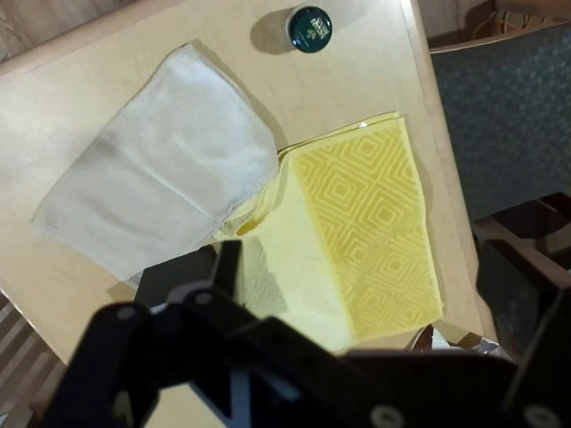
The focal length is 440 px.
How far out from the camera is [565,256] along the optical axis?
173.1 centimetres

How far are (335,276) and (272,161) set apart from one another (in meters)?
0.236

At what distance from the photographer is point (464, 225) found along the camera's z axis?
72.2cm

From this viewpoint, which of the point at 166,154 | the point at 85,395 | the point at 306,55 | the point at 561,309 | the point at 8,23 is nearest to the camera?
the point at 85,395

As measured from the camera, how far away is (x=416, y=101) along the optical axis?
2.043 feet

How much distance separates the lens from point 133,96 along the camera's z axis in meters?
0.586

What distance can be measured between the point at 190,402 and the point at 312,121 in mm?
601

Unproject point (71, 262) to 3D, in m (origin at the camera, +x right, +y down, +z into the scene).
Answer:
(-0.341, 0.077, 0.694)

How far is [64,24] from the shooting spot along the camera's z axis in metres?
1.240

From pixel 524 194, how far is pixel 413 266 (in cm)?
49.1

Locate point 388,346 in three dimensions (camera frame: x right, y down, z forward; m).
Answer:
(0.194, 0.250, 0.820)

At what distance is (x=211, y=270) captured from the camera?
0.653 m

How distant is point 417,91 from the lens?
61.7 centimetres

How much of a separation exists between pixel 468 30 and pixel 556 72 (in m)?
0.495

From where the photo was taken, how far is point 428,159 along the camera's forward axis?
66.4 centimetres

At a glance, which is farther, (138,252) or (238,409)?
(138,252)

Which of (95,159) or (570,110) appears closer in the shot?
(95,159)

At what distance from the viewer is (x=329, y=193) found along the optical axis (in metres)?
0.667

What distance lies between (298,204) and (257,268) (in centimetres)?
13.2

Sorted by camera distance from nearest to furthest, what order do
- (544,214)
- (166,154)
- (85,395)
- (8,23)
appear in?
(85,395) < (166,154) < (8,23) < (544,214)

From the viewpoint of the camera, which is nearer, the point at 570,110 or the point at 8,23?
the point at 570,110

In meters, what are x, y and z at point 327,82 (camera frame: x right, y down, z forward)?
(0.058, -0.181, 0.601)

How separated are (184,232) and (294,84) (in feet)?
0.918
